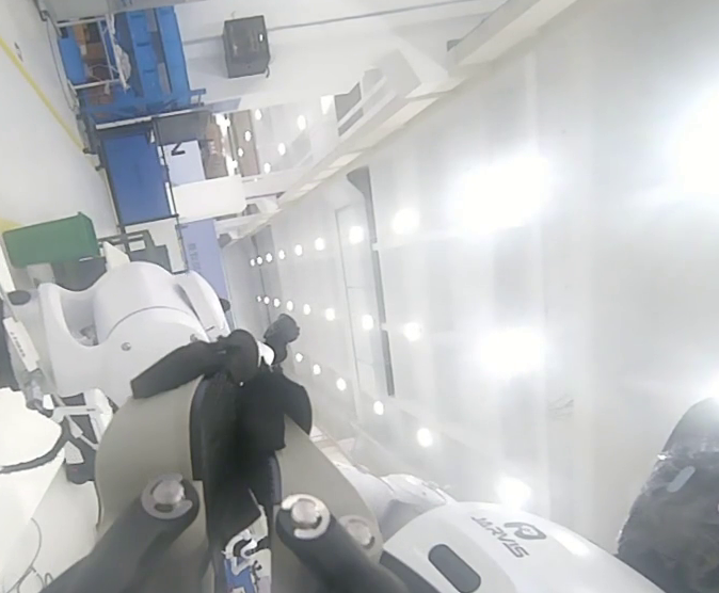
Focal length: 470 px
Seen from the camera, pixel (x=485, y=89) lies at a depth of 456.6 centimeters.
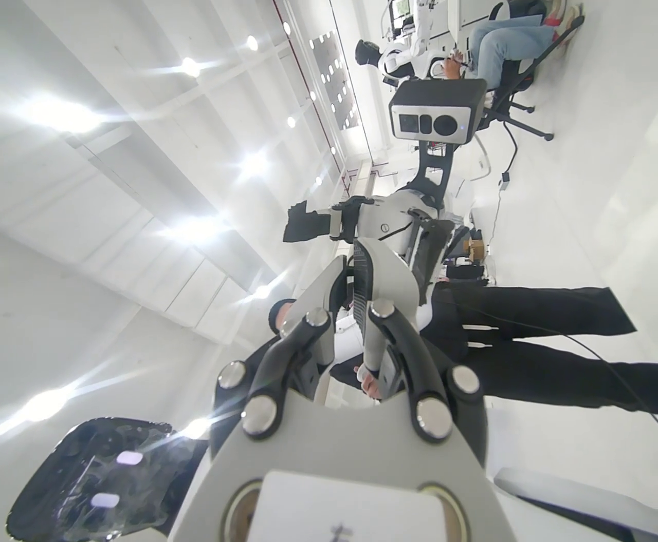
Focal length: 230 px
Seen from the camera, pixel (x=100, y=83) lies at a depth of 279.8 centimeters.
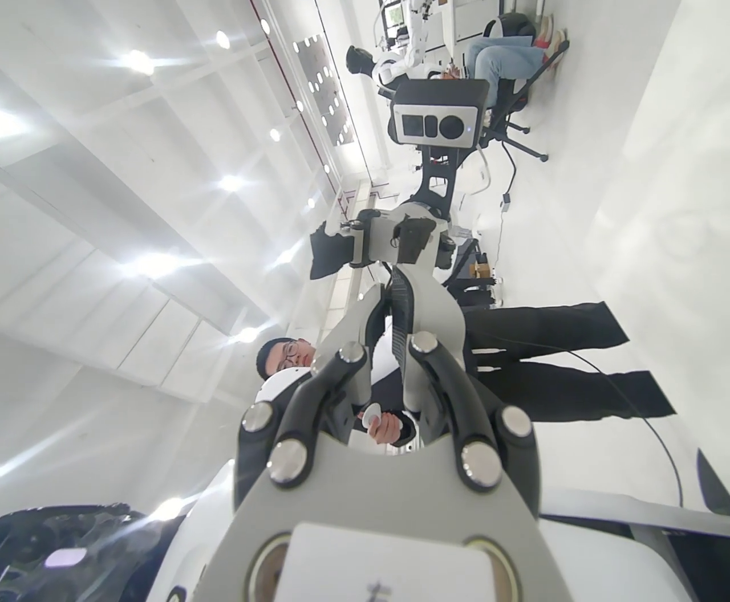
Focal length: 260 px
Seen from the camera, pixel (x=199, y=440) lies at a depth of 349.2 centimeters.
